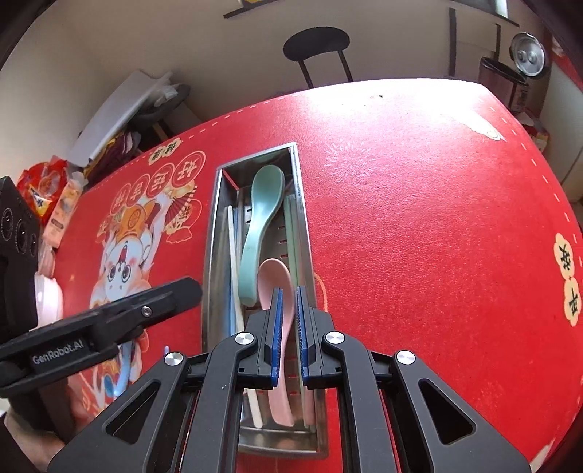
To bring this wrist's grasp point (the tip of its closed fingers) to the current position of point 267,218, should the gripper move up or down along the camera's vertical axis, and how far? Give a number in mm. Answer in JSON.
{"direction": "up", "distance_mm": 59}

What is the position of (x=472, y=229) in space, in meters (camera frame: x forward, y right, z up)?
(0.166, 0.181, 0.012)

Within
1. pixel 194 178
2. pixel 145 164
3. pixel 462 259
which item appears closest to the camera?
pixel 462 259

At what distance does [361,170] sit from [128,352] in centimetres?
37.1

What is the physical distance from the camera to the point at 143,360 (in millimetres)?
214

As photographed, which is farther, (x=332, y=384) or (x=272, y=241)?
(x=272, y=241)

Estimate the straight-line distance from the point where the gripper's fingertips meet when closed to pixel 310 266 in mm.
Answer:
41

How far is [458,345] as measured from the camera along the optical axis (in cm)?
13.2

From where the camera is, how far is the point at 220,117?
0.392 meters

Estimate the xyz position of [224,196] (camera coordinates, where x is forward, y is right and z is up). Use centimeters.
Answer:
(23.7, -6.9, 5.0)

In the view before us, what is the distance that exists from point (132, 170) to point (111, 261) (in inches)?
10.01

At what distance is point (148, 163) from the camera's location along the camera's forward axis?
1.370 feet

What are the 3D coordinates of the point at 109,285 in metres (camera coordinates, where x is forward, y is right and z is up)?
(0.293, -0.306, -0.074)

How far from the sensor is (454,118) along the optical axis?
226 millimetres

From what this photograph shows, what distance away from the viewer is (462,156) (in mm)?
199

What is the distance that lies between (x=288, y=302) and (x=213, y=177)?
0.221 metres

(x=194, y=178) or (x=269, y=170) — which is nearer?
(x=269, y=170)

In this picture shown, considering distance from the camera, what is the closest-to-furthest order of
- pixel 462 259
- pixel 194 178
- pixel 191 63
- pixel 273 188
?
pixel 462 259
pixel 273 188
pixel 194 178
pixel 191 63

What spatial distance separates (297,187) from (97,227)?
0.506 meters

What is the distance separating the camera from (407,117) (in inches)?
9.82

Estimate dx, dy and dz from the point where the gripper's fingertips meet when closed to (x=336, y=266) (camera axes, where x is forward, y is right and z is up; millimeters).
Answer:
(68, 43, 15)

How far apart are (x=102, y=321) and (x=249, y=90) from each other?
3.877ft

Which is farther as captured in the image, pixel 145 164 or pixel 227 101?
pixel 227 101

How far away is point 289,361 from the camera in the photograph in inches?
6.48

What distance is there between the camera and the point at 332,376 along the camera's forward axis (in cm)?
6.4

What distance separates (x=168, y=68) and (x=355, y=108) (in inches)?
42.07

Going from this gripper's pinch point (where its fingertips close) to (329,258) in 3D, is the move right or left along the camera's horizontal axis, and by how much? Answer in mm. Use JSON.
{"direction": "right", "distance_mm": 37}
